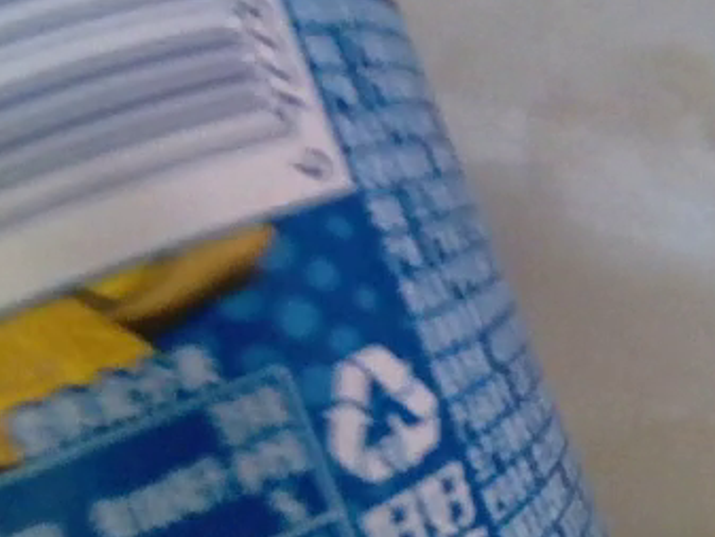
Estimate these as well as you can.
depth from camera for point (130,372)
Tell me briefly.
Approximately 53 millimetres.

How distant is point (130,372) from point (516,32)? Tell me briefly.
About 63 millimetres.

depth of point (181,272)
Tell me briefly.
Roughly 55 millimetres from the viewpoint.

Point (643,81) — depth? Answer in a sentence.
I'd say 95 millimetres.

